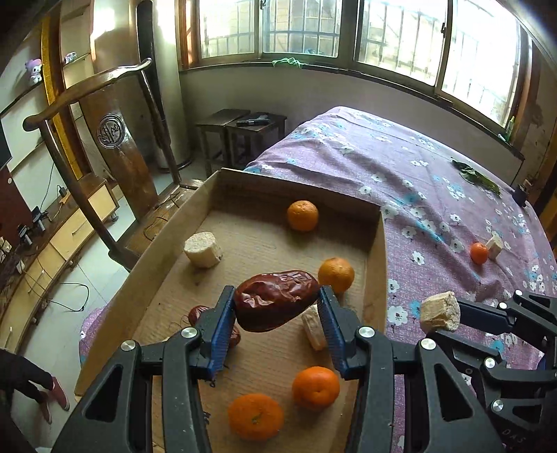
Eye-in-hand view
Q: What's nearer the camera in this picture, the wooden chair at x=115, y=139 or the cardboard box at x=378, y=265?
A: The cardboard box
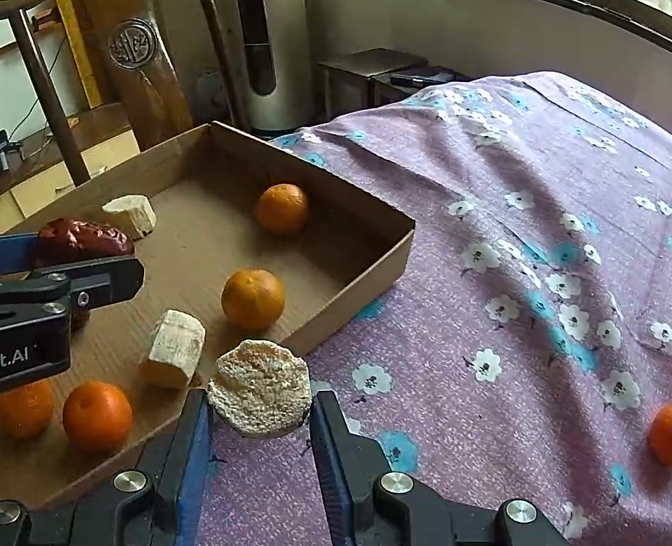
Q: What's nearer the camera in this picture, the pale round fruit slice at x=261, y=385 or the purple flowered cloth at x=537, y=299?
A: The pale round fruit slice
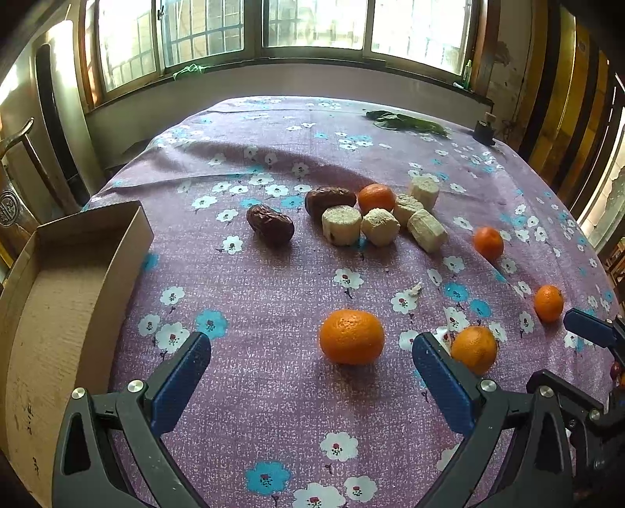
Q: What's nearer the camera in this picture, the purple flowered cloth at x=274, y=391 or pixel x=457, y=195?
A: The purple flowered cloth at x=274, y=391
